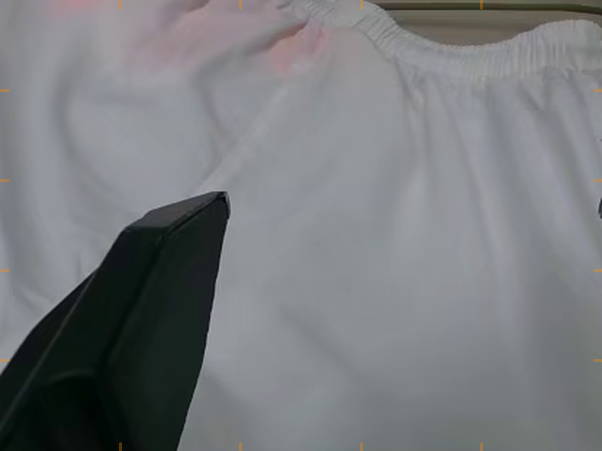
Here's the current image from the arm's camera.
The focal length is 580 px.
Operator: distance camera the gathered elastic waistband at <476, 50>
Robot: 11 inches.
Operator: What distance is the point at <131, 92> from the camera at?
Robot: 11 inches.
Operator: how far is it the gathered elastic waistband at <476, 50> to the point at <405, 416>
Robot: 8 inches.
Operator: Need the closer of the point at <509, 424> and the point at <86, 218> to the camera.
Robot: The point at <509, 424>.
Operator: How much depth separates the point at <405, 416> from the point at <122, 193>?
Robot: 2 inches.
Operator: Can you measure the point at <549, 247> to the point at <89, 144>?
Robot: 8 inches.
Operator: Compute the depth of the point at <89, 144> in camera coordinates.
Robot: 10 inches.
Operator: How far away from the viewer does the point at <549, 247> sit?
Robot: 8 inches.
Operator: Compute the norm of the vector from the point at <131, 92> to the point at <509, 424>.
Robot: 8 inches.
